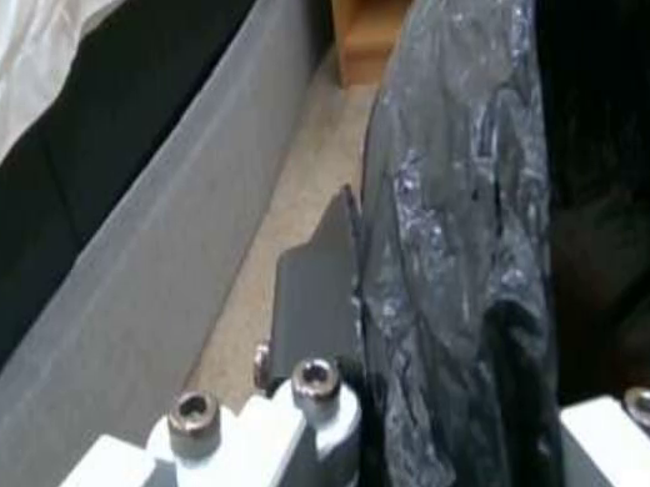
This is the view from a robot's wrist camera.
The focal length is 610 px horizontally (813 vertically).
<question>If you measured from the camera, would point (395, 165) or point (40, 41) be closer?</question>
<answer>Point (395, 165)</answer>
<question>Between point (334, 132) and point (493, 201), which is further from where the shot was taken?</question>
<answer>Point (334, 132)</answer>
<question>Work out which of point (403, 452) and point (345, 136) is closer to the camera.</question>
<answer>Point (403, 452)</answer>
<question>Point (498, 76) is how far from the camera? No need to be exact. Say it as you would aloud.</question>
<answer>Four inches</answer>
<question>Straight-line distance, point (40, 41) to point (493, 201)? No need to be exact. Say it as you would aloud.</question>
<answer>Eighteen inches</answer>
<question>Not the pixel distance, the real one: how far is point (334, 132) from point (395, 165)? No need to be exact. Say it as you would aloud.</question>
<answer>Thirty-nine inches</answer>
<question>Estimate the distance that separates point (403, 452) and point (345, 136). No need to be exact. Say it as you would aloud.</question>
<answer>Thirty-nine inches</answer>
